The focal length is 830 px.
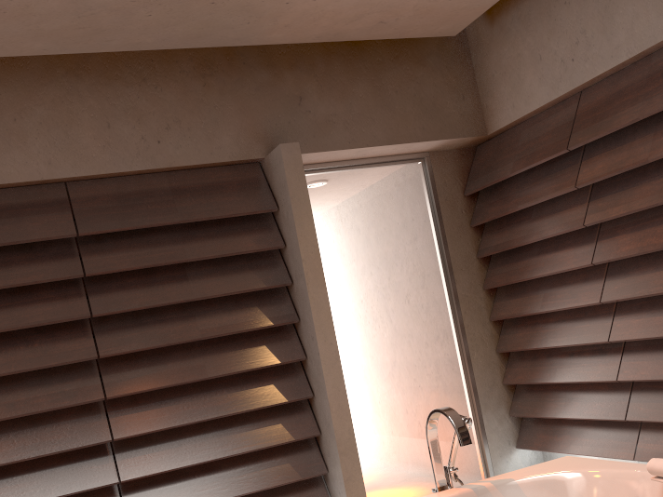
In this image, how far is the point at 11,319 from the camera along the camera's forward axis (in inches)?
142

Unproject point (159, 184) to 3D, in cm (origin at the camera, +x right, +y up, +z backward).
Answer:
(-85, 31, -407)

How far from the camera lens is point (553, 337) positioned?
14.3ft

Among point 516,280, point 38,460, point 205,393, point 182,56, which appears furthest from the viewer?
point 516,280

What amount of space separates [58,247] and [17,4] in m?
1.13

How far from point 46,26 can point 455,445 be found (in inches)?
91.6

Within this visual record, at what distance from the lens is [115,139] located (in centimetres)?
398

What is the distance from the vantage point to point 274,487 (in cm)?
391

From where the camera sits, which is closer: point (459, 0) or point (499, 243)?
point (459, 0)

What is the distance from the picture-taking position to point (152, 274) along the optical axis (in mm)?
3945

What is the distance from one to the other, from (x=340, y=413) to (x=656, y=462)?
1.91m

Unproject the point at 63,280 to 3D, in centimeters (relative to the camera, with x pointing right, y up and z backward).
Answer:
(-124, -15, -381)

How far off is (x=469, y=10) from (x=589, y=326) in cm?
168

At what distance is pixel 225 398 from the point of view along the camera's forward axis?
3925 mm

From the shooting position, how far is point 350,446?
3.89 m

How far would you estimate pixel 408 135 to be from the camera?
458 cm

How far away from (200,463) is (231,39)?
1991 millimetres

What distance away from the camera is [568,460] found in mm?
2668

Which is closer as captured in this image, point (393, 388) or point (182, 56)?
point (182, 56)

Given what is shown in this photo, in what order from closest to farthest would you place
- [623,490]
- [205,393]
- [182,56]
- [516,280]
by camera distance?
[623,490] < [205,393] < [182,56] < [516,280]

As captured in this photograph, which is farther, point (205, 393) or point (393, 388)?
point (393, 388)

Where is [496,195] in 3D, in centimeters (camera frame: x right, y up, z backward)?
(95, 30, -475)

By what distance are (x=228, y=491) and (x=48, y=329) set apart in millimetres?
1118
